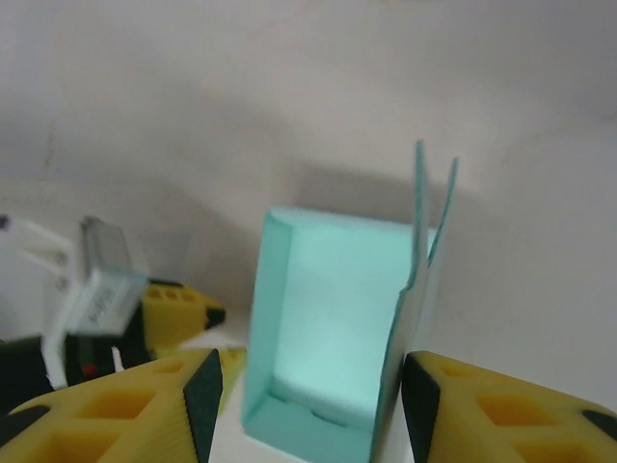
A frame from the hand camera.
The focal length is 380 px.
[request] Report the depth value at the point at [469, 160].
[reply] 23.0 cm
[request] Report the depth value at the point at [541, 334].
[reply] 22.2 cm
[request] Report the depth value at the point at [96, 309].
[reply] 17.1 cm
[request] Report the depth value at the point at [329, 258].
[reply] 26.2 cm
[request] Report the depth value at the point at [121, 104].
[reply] 31.7 cm
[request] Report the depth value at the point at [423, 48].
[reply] 23.5 cm
